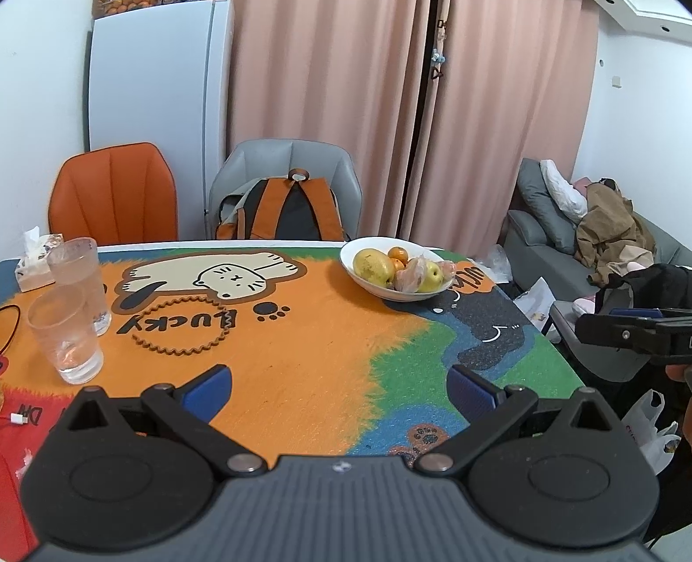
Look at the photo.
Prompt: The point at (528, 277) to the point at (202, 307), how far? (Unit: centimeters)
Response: Around 196.4 centimeters, point to point.

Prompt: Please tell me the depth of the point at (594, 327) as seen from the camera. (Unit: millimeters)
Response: Roughly 154 millimeters from the viewpoint.

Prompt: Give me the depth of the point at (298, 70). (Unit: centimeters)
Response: That's 134.3 centimeters.

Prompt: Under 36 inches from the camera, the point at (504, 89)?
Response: No.

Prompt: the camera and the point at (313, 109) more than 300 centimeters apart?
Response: No.

